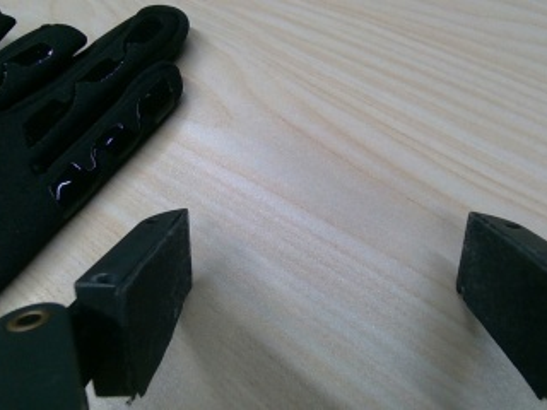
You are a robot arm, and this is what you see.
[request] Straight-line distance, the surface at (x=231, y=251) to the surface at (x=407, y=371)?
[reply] 57 mm
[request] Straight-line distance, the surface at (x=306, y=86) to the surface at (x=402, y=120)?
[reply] 39 mm
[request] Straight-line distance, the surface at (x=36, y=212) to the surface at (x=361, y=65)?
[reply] 126 mm
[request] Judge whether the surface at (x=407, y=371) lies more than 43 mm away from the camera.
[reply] Yes
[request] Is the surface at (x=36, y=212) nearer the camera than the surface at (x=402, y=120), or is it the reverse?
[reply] The surface at (x=36, y=212)
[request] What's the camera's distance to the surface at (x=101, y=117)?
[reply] 125 mm
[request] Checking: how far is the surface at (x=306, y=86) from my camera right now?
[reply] 144 mm
